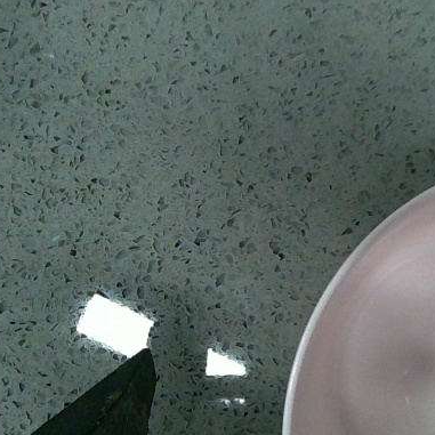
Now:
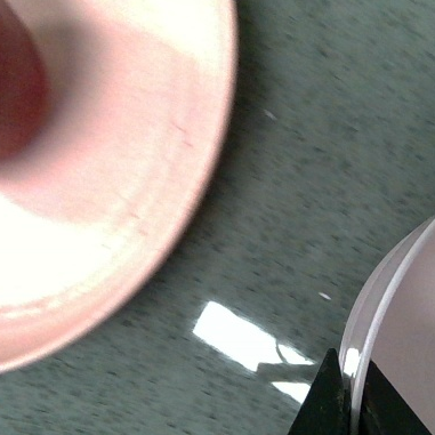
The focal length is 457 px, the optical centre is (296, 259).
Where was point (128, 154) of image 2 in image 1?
out of view
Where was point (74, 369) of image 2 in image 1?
out of view
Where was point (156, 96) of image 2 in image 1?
out of view
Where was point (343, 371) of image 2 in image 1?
on the gripper
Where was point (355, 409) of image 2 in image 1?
on the gripper
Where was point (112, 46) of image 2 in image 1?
out of view
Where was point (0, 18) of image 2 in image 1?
out of view
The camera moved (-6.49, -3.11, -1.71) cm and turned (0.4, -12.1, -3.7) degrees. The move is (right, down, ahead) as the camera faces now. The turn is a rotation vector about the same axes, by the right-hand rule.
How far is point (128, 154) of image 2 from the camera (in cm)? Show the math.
In image 1: out of view, so can't triangulate
Estimated depth ≈ 18.2 cm
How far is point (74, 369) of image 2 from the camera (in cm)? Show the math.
In image 1: out of view, so can't triangulate
Estimated depth ≈ 18.1 cm
